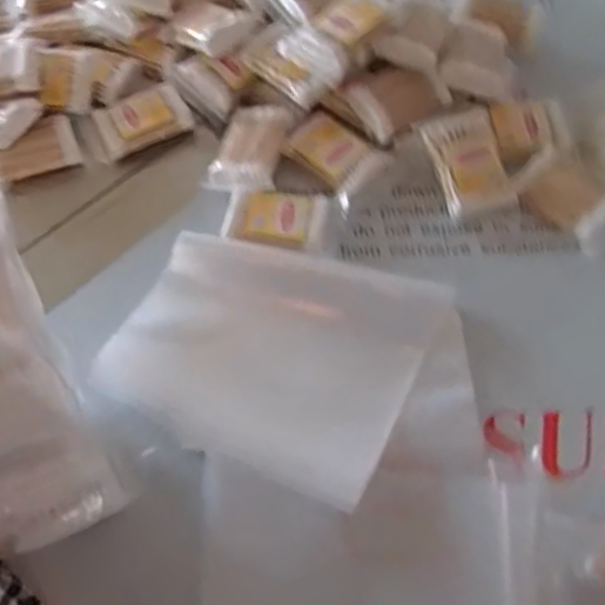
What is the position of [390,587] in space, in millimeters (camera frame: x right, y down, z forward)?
(53, 172, 422)

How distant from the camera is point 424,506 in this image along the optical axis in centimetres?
42.9

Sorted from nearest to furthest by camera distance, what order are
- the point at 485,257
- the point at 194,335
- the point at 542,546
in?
the point at 542,546 < the point at 194,335 < the point at 485,257

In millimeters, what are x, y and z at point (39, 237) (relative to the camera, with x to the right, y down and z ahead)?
(-204, -50, 527)

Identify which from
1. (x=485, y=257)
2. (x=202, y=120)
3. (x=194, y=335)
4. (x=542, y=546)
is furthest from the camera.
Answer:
(x=202, y=120)

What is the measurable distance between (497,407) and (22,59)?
448 millimetres

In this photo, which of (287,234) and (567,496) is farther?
(287,234)

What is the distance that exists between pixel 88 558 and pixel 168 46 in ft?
1.38

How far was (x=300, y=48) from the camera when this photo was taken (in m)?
0.55

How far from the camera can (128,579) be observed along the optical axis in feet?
1.35

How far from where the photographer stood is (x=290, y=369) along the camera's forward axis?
0.46 meters

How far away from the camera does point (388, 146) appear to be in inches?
21.75

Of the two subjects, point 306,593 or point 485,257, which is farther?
point 485,257

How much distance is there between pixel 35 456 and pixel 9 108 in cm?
32.5

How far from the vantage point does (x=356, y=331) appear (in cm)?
47.4

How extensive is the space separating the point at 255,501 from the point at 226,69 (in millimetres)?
341

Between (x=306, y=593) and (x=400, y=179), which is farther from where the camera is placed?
(x=400, y=179)

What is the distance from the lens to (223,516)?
421mm

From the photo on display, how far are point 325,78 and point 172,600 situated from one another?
38.7cm

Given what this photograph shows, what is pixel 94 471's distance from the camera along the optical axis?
375mm

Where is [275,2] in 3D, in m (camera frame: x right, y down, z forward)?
(-0.023, -0.251, 0.570)

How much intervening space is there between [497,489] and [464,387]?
0.231ft

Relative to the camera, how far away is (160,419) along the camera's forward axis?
1.457 feet
